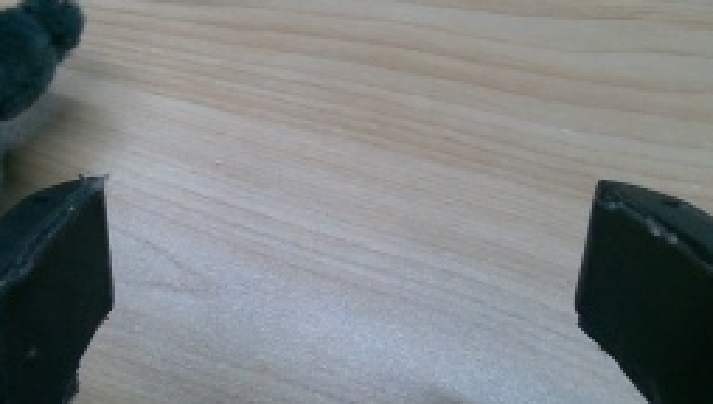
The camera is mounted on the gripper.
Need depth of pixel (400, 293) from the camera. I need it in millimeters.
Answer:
Roughly 134 millimeters from the viewpoint.
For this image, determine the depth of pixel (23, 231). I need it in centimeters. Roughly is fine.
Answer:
I'd say 7 centimeters.
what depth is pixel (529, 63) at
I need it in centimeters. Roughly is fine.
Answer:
18 centimeters.
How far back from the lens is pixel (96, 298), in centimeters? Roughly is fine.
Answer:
Somewhere near 8 centimeters.
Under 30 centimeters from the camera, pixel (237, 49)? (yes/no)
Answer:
Yes.
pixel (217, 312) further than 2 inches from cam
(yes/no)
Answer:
Yes.
